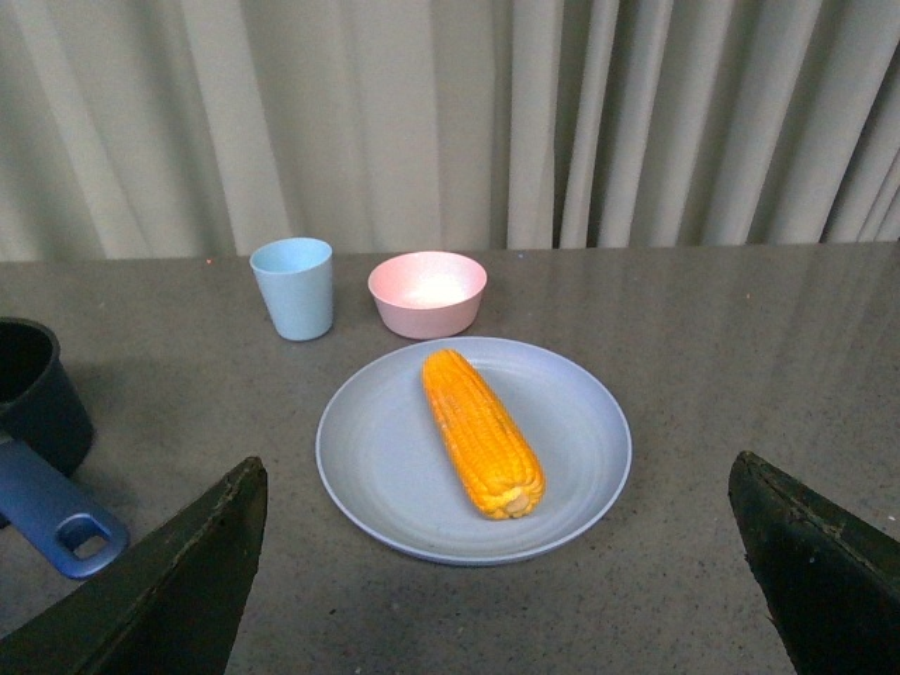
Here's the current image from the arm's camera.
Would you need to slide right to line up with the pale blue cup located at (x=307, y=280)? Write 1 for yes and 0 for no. 0
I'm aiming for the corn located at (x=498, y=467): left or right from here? right
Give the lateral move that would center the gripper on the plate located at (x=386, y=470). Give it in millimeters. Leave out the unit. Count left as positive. 55
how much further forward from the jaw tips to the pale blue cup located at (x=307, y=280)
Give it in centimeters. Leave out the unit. 39.3
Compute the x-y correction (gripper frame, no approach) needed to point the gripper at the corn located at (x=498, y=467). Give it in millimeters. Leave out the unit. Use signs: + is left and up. [-21, -171]
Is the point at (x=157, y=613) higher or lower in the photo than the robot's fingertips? lower
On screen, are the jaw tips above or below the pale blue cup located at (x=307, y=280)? below
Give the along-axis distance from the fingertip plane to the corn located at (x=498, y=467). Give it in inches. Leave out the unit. 7.4
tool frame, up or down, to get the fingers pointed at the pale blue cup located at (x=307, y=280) down
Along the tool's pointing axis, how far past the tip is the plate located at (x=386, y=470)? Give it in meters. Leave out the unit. 0.226
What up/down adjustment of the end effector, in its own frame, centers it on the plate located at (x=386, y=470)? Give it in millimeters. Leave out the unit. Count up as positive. -209
